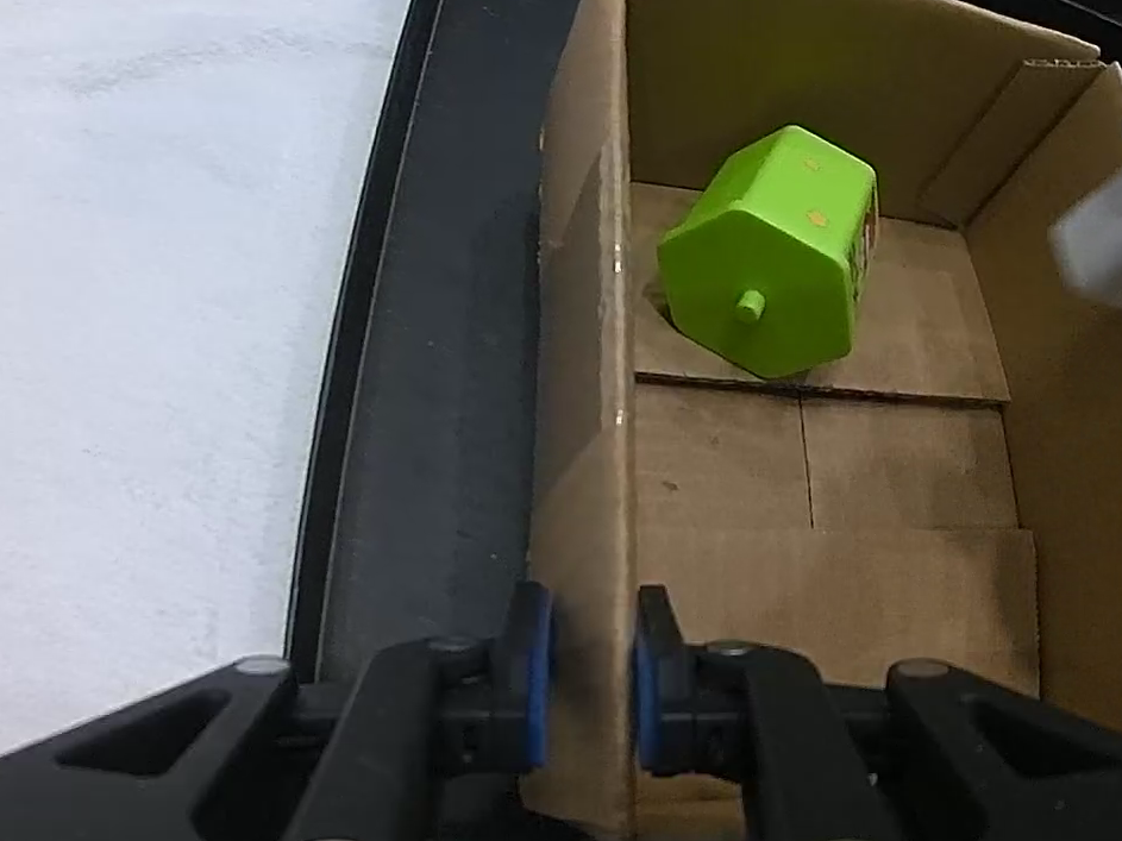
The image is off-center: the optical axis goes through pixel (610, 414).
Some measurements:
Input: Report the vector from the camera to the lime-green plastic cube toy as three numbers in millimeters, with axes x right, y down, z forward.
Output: (42, -32, 212)
